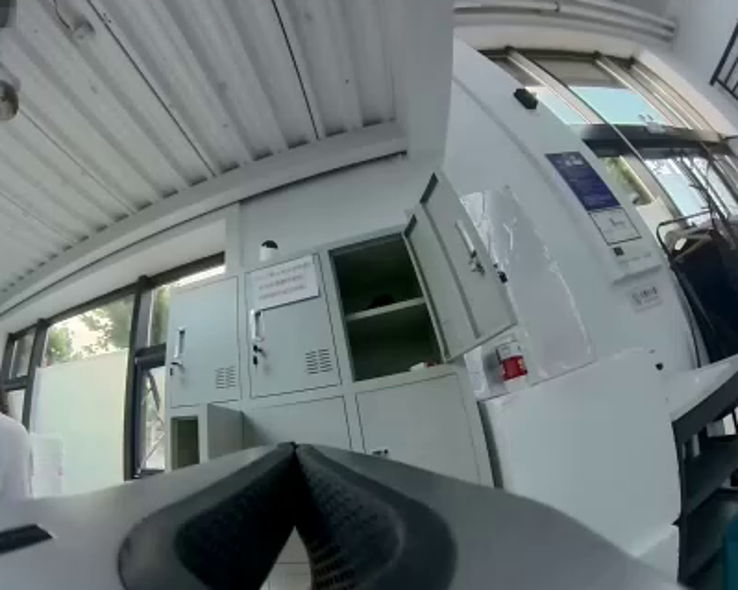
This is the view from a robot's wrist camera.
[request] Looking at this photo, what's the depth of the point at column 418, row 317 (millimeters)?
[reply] About 941 mm
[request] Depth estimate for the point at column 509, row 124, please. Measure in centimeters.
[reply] About 176.0 cm
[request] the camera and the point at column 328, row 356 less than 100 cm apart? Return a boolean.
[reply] True
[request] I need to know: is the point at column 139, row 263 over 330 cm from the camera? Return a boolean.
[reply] False
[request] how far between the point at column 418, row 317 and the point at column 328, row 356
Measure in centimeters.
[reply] About 34.8 cm
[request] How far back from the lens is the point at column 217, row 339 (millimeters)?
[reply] About 783 mm
